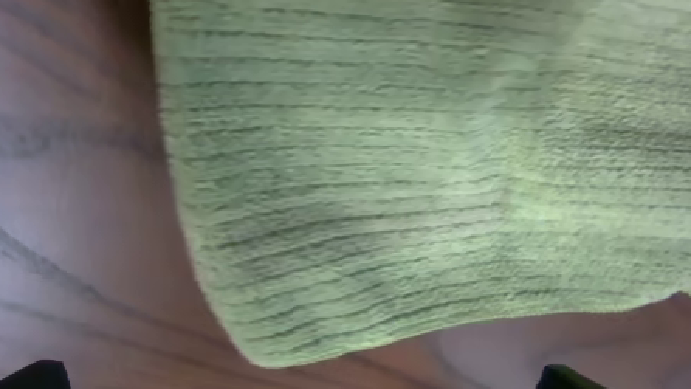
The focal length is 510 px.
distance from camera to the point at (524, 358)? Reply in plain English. About 30.4 cm from the camera.
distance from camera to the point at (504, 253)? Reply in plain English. About 23.1 cm from the camera.
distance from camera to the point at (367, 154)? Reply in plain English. About 18.4 cm from the camera.
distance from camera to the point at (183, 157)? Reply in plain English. About 15.6 cm from the camera.
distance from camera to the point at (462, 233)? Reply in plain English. About 21.9 cm from the camera.
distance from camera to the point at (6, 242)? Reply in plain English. About 15.0 cm from the camera.
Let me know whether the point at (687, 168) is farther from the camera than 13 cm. Yes.
